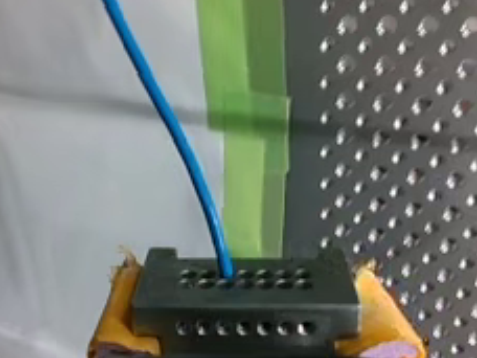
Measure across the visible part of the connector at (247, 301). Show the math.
Real span: about 4.0 cm
Edge pixels: (134, 301), (356, 301)
Span in the image = 356 - 134 = 222 px
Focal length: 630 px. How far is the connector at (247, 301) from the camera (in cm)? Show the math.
Distance = focal length * real span / span in the image = 630 * 4.0 / 222 = 11.4 cm
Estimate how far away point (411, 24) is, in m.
0.309
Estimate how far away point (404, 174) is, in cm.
34.4
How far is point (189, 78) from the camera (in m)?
0.370
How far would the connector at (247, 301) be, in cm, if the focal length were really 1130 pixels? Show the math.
Distance = focal length * real span / span in the image = 1130 * 4.0 / 222 = 20.4 cm
